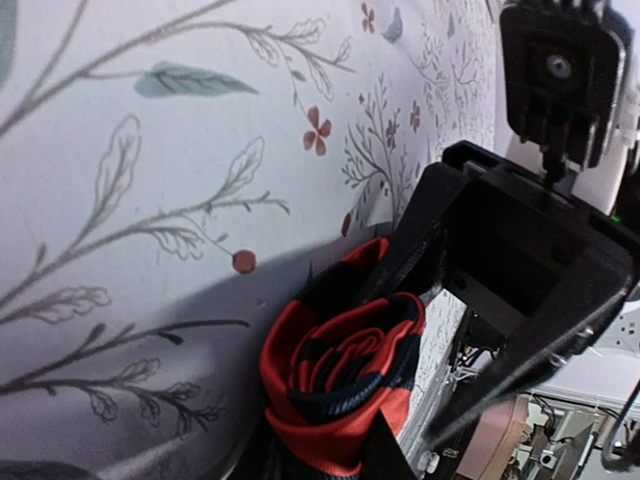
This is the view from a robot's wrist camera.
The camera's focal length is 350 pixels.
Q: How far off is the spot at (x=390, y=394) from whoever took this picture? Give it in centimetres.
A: around 7.4 cm
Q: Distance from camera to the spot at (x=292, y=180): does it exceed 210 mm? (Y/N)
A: N
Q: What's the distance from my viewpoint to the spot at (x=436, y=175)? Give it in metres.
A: around 0.130 m
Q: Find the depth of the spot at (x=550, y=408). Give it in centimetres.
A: around 71.3 cm
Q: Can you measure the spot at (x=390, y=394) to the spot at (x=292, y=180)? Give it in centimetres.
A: around 5.7 cm
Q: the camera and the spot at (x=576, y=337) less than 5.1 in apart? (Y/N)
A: Y
